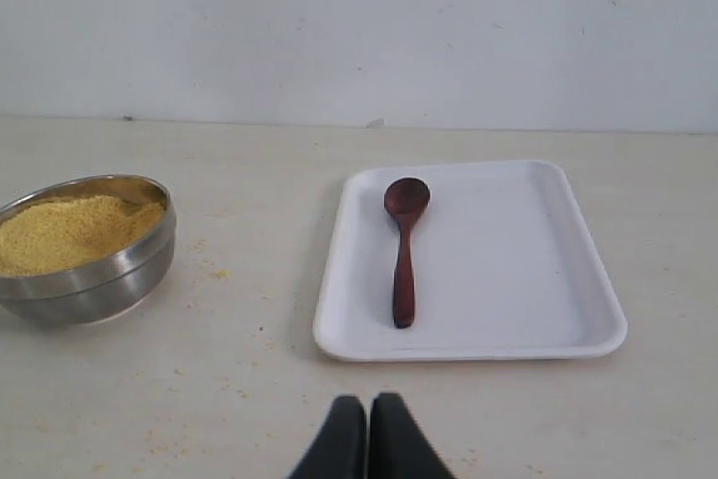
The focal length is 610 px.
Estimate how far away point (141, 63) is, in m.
0.716
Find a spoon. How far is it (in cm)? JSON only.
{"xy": [405, 194], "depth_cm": 52.9}
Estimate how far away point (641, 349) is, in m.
0.377
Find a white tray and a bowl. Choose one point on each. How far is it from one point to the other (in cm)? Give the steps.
White tray: pixel (514, 284), depth ≈ 44.0 cm
Bowl: pixel (96, 290), depth ≈ 40.3 cm
Difference in the image plane ≈ 28.1 cm
Depth difference = 44.0 - 40.3 = 3.7 cm
Distance = sqrt(difference in the image plane^2 + depth difference^2) = sqrt(28.1^2 + 3.7^2) = 28.3 cm
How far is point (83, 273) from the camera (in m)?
0.390
